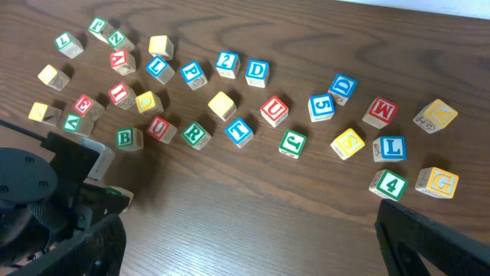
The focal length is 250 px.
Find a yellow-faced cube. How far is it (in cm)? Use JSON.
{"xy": [347, 142], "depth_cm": 33.4}
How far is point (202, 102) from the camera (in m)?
0.416
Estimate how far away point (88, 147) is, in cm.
28.9
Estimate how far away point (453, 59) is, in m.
0.365
